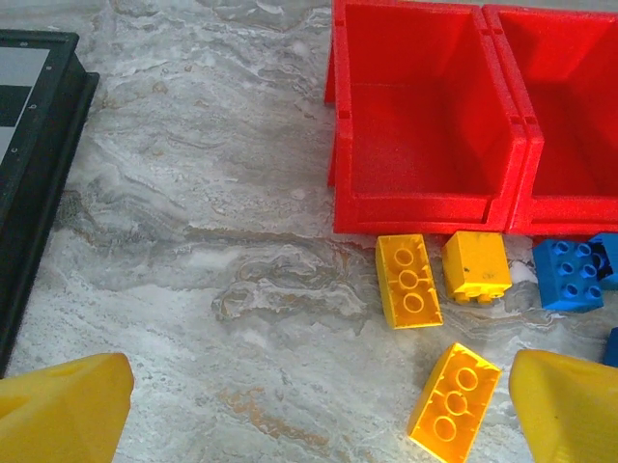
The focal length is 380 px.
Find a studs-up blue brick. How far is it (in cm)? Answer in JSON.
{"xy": [565, 269], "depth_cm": 26.3}
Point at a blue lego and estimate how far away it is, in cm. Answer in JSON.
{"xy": [603, 245], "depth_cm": 26.3}
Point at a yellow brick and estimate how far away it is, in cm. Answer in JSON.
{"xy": [410, 304], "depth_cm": 24.9}
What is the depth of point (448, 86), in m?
0.334
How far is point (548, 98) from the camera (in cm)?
35.8
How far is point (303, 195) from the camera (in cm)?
30.0
